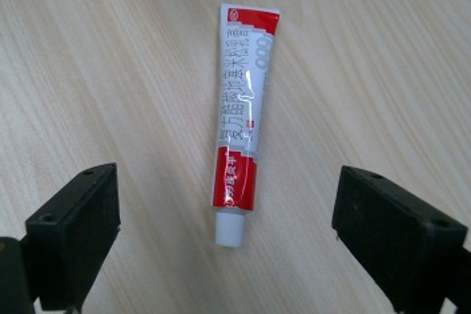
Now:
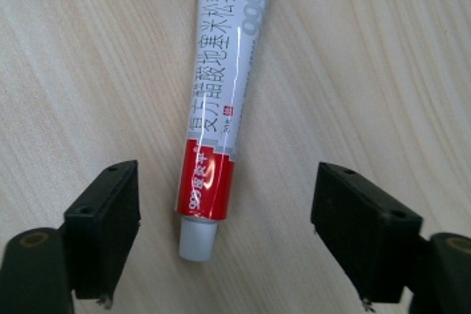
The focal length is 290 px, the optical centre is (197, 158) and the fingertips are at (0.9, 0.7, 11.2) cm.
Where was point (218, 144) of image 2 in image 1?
[244, 149]
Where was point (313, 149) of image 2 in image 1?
[317, 158]
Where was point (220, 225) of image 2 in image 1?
[246, 219]
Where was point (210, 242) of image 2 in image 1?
[241, 231]
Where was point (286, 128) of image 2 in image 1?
[294, 142]
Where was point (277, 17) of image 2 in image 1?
[279, 59]
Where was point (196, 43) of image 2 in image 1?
[220, 75]
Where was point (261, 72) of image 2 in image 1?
[270, 98]
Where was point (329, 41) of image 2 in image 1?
[320, 75]
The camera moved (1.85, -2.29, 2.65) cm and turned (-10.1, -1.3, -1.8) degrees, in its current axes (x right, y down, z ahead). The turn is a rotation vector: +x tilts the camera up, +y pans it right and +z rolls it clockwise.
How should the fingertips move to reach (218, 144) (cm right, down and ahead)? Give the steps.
Same point in image 1: (244, 149)
Lens distortion: small
Without the rotation = (244, 149) rotated by (10.1, 1.3, 1.8) degrees = (253, 99)
Disparity in y = 99 − 144 = -45 px
Pixels from centre = 99 − 158 = -59 px
Depth = (focal length × move down − pixels from centre × move ahead) / disparity = (290 × (-2.29) − (-59) × 2.65) / (-45) = (-664.1 − (-156.35)) / (-45) = -507.75 / (-45) = 11.3 cm
Right of the camera = (x − centre x) × depth / focal length = (218 − 197) × 11.3 / 290 = 0.8 cm
Down from the camera = (y − centre y) × depth / focal length = (144 − 158) × 11.3 / 290 = -0.5 cm
From the fingertips = (right, down, depth) − fingertips = (0.8, -0.5, 11.3) − (0.9, 0.7, 11.2) = (-0.1, -1.2, 0.1) cm
Between the fingers? maybe
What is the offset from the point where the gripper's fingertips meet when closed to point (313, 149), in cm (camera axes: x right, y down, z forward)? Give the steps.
Same point in image 1: (317, 158)
Lens distortion: small
Without the rotation = (317, 158) rotated by (10.1, 1.3, 1.8) degrees = (327, 110)
Disparity in y = 110 − 149 = -39 px
Pixels from centre = 110 − 158 = -48 px
Depth = (focal length × move down − pixels from centre × move ahead) / disparity = (290 × (-2.29) − (-48) × 2.65) / (-39) = (-664.1 − (-127.2)) / (-39) = -536.9 / (-39) = 13.8 cm
Right of the camera = (x − centre x) × depth / focal length = (313 − 197) × 13.8 / 290 = 5.5 cm
Down from the camera = (y − centre y) × depth / focal length = (149 − 158) × 13.8 / 290 = -0.4 cm
From the fingertips = (right, down, depth) − fingertips = (5.5, -0.4, 13.8) − (0.9, 0.7, 11.2) = (4.6, -1.1, 2.6) cm
Between the fingers? no
